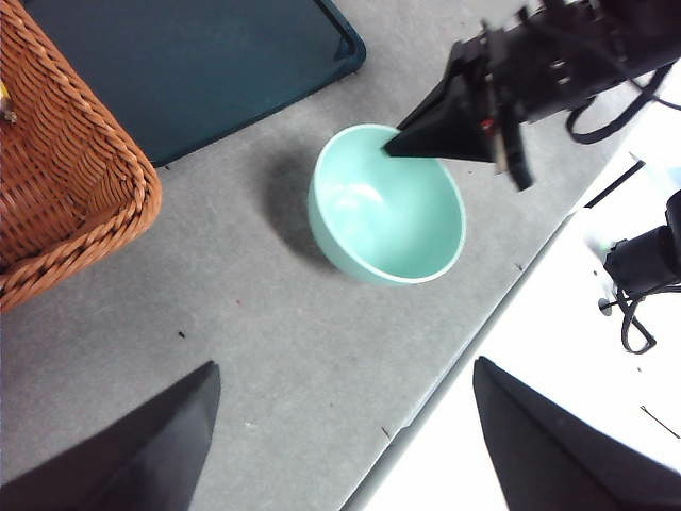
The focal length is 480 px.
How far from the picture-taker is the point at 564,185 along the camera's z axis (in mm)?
554

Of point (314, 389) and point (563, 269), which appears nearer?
point (314, 389)

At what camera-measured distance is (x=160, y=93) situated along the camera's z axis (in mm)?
363

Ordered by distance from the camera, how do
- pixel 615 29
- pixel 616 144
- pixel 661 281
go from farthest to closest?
pixel 616 144
pixel 661 281
pixel 615 29

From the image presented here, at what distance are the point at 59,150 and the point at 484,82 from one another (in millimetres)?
268

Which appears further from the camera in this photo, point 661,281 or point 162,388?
point 661,281

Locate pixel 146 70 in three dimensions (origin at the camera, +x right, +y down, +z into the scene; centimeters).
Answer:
(-15.2, -13.9, 36.5)

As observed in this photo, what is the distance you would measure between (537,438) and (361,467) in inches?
10.68

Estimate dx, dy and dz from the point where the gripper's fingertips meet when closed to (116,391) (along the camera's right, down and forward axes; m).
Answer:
(-0.137, 0.050, 0.162)

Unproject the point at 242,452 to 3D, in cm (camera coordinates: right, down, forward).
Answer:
(-6.7, 12.3, 30.3)

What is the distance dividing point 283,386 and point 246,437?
0.04 meters

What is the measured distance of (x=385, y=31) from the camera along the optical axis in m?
0.51

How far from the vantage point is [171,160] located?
351mm

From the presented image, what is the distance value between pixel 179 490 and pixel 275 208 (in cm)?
29.1

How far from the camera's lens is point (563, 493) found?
0.263 ft

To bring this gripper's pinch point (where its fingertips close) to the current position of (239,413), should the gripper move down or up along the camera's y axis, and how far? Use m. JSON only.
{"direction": "down", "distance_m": 0.071}

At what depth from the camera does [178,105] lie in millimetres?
367

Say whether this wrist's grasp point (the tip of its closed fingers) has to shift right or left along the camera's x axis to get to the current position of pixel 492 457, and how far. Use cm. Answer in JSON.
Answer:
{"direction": "right", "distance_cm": 3.1}

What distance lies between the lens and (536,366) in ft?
1.43

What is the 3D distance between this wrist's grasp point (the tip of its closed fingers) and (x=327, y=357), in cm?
23.2

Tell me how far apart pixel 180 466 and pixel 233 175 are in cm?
29.7

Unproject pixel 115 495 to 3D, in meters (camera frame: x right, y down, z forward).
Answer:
(-0.037, 0.038, 0.077)

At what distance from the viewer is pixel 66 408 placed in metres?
0.27

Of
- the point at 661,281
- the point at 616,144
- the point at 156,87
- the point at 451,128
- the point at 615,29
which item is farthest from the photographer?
the point at 616,144

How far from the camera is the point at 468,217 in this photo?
0.47 m

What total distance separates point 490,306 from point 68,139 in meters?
0.35

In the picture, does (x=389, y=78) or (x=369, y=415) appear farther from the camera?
(x=389, y=78)
